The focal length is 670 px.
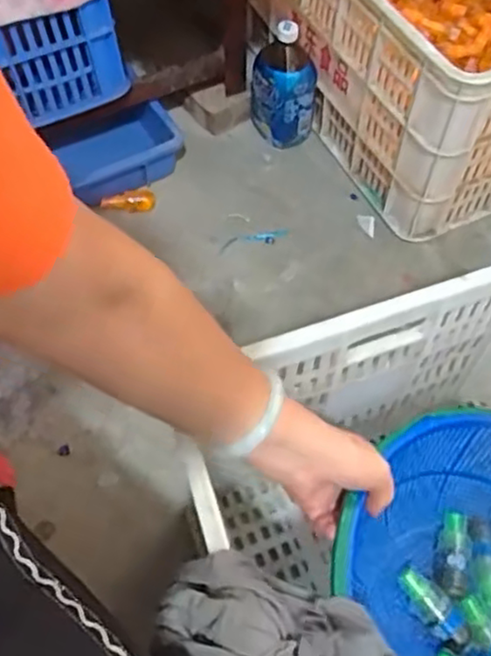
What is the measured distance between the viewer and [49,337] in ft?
1.200

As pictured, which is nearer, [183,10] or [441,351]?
[441,351]

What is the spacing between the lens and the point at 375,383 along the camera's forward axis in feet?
2.292

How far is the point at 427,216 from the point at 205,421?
623 mm

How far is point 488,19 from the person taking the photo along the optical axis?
0.999 m

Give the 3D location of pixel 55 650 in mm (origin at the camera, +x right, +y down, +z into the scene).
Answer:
(-93, 156, 359)

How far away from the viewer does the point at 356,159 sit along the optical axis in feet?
3.366

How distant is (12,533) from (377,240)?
2.370ft

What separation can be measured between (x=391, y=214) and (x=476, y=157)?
0.531ft

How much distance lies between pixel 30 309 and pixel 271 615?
0.815 feet

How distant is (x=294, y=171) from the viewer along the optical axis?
1079 mm

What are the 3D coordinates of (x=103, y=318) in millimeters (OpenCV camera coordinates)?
(-79, -8, 383)

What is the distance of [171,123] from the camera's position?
3.248 feet

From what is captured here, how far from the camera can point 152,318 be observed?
408mm

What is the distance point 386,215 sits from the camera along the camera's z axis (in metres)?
0.989

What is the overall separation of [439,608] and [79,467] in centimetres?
42.9

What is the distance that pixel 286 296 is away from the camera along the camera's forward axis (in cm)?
95.8

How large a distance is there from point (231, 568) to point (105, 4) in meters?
0.716

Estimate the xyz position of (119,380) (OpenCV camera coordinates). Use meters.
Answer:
(-0.079, 0.030, 0.434)
